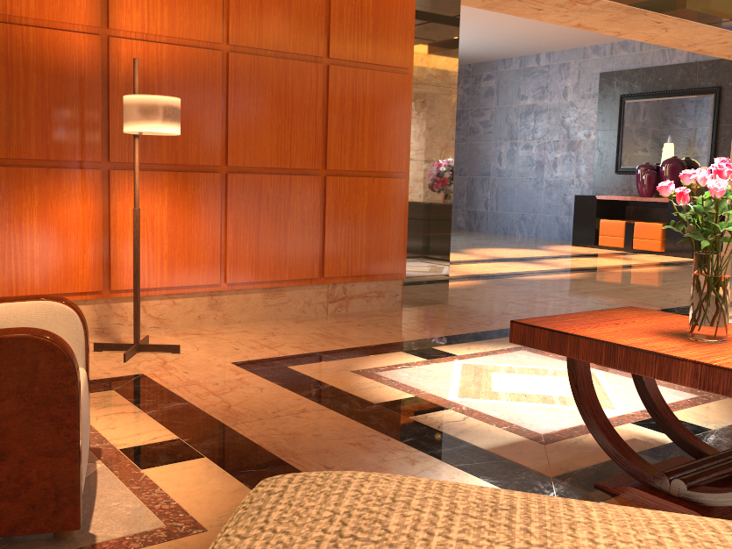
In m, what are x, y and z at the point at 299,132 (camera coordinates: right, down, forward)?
(-0.48, -1.01, 5.51)

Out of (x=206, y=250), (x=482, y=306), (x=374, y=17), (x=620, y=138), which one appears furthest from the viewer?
(x=620, y=138)

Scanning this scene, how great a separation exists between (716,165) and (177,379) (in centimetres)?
266

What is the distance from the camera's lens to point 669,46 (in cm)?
950

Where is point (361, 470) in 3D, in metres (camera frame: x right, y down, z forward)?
(-0.02, 0.70, 2.77)

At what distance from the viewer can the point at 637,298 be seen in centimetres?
726

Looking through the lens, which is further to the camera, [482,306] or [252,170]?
[482,306]

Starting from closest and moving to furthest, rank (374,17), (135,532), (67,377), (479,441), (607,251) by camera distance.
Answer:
(67,377) < (135,532) < (479,441) < (374,17) < (607,251)

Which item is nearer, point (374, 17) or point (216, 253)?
point (216, 253)

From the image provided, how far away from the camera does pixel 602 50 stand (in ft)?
44.3

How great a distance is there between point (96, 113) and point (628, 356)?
3523 mm

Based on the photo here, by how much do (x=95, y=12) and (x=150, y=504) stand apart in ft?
10.8

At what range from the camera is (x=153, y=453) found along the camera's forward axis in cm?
286

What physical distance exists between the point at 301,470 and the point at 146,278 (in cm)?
260

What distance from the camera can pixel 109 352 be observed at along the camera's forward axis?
4424 millimetres

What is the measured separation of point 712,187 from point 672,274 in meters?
7.45

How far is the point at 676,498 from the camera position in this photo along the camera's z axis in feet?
8.22

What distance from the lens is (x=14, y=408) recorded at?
2041 mm

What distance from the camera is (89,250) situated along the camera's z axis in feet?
15.5

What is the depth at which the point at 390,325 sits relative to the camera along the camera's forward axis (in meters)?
5.53

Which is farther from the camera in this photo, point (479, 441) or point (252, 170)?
point (252, 170)

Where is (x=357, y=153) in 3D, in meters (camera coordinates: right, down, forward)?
(-0.07, -0.91, 5.83)

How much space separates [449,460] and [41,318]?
60.5 inches
